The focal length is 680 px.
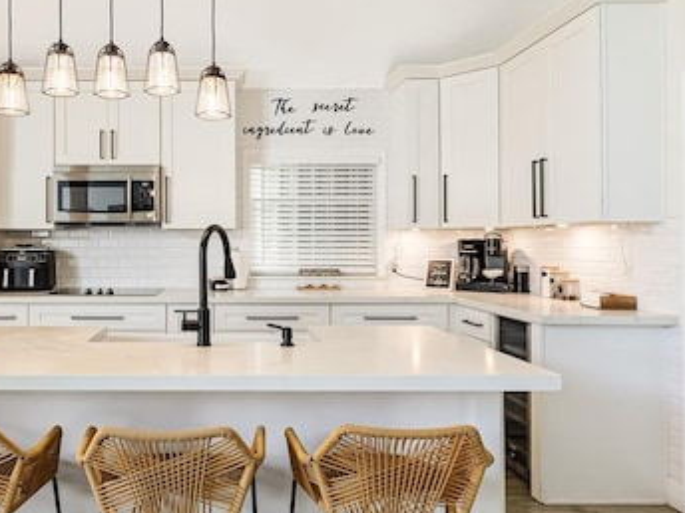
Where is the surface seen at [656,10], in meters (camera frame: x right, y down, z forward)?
(1.47, -1.18, 3.52)

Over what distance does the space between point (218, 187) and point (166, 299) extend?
2.80ft

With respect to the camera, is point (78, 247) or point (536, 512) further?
point (78, 247)

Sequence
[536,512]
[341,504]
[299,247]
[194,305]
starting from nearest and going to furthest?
[341,504] < [536,512] < [194,305] < [299,247]

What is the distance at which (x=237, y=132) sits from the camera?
485 centimetres

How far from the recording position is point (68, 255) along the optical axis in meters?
4.69

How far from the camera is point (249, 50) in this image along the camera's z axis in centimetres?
459

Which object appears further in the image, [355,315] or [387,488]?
[355,315]

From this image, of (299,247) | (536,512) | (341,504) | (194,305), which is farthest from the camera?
(299,247)

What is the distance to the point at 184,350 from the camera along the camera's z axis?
220 cm

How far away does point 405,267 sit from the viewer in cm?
511

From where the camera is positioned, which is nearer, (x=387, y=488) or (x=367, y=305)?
(x=387, y=488)

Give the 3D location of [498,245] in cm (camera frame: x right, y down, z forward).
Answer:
(103, -8, 482)

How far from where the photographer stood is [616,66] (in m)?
3.51

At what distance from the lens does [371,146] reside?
502 centimetres

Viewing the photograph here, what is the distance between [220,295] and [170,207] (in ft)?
2.30

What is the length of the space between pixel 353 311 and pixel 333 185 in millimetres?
1101

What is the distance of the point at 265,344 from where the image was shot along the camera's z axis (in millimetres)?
2402

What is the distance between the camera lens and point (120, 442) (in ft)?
5.41

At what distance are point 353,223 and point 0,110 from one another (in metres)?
3.09

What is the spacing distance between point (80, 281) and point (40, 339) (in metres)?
2.46

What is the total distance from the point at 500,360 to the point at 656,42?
2165 millimetres

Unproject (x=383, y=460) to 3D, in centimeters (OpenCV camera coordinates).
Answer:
(9, 52, 177)
